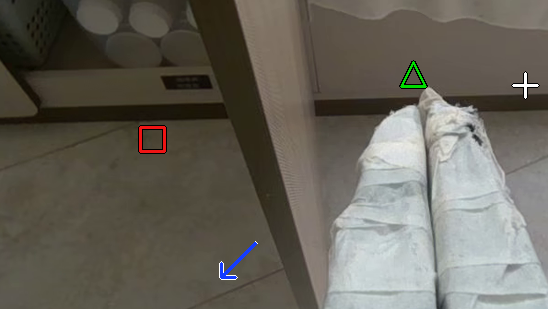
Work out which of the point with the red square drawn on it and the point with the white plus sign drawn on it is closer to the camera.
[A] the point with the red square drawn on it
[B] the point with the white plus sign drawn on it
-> B
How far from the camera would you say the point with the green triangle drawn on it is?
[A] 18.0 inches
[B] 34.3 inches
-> B
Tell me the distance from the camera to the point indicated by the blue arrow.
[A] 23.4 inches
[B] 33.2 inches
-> B
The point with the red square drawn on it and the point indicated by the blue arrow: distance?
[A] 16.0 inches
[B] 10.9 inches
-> B
